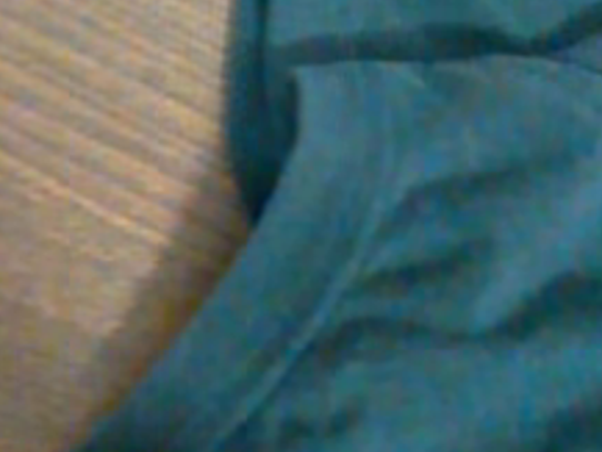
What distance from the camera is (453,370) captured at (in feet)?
0.732

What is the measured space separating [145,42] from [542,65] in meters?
0.101

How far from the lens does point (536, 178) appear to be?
0.809 feet

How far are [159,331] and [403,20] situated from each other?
0.101 metres

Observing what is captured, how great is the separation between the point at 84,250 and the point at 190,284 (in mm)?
27

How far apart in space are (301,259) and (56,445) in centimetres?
7.0

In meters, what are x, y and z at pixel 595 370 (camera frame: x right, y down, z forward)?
(0.069, 0.036, 0.241)

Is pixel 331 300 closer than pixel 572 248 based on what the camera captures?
Yes

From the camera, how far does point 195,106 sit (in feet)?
0.759

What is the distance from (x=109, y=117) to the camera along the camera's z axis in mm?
218

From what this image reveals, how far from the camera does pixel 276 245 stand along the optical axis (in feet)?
0.689

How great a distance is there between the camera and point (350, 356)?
212 millimetres

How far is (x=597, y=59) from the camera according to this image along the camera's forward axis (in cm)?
26.8

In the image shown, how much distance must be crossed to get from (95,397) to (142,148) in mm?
62

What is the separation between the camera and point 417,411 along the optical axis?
0.709 feet

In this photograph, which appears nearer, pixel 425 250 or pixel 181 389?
pixel 181 389

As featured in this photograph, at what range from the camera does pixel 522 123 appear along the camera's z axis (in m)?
0.248

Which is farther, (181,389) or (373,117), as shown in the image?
(373,117)

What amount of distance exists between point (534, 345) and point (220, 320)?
0.081 metres

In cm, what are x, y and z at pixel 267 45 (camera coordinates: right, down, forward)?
(-0.9, -4.4, 23.2)

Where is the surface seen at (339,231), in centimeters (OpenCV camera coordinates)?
(0.8, 0.2, 21.8)
